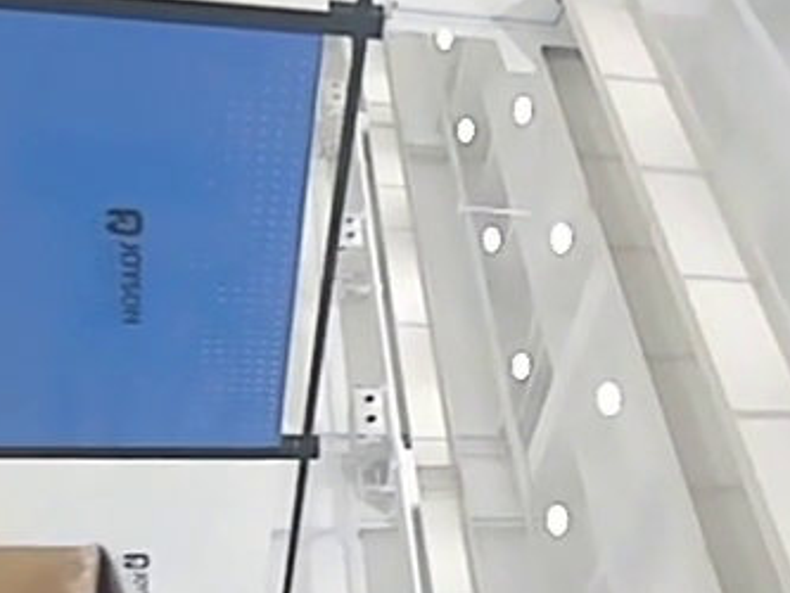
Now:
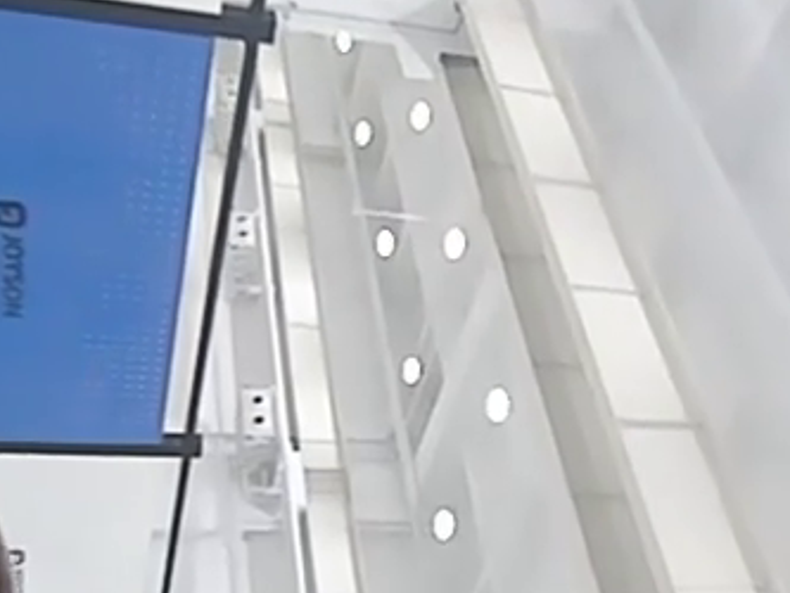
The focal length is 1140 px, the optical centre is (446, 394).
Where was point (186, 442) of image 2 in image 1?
[303, 443]
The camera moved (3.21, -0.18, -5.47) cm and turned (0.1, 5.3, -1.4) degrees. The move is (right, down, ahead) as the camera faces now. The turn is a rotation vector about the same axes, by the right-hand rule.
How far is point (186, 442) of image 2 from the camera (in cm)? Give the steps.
Same point in image 1: (303, 443)
Lens distortion: small
With the camera's turn undone = (303, 443) rotated by (-0.1, -5.3, 1.4) degrees = (193, 441)
Parallax in x = 193 - 186 = 7 px, too small to triangulate
Estimated depth ~ 334.5 cm
